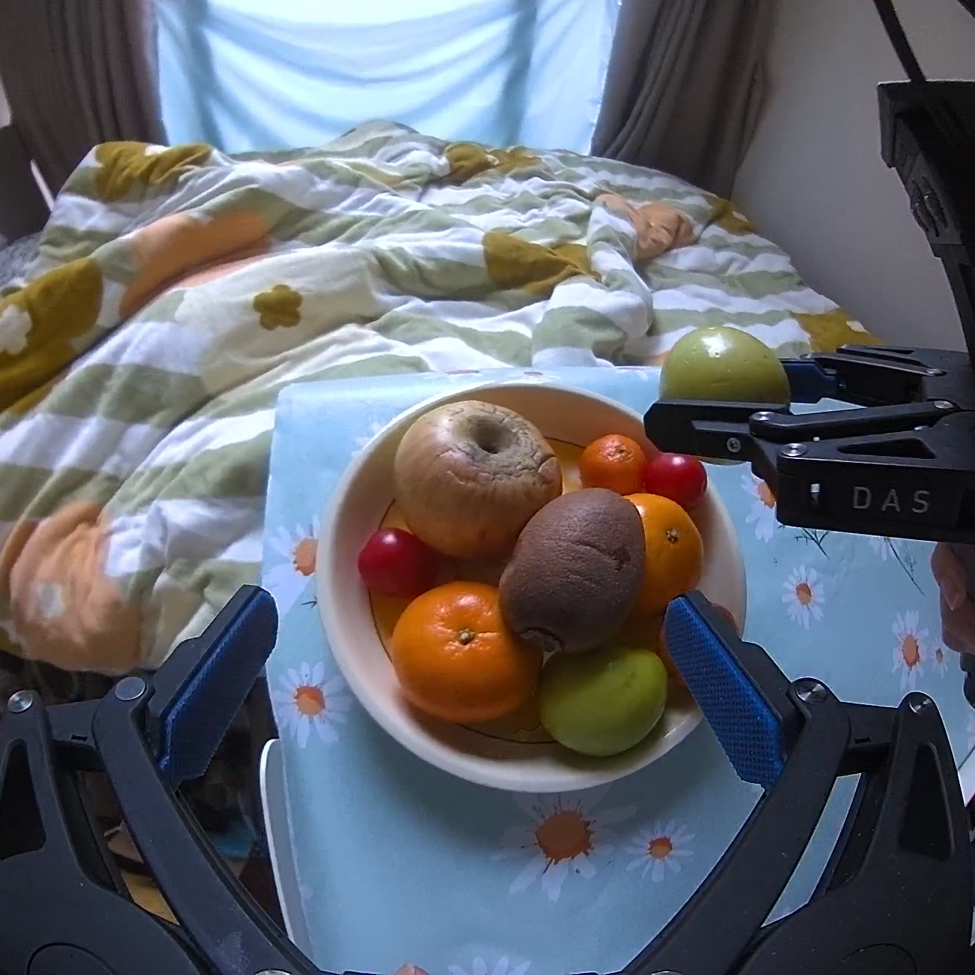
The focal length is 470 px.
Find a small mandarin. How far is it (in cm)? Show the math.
Location: (613, 466)
Edges: (579, 459), (646, 468)
Size in the image = √((646 − 579)² + (468 − 459)²) = 68 px
Physical size ≈ 3.4 cm
Depth = focal length × physical size ÷ size in the image = 470 × 3.4 ÷ 68 = 23.5 cm
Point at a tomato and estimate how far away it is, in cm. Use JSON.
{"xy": [676, 481], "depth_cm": 20.8}
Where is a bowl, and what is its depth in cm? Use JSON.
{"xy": [342, 601], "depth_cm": 17.9}
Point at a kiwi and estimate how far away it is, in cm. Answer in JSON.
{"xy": [574, 571], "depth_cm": 14.5}
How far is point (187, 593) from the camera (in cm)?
35.8
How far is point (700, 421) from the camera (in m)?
0.138
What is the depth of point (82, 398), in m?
0.417
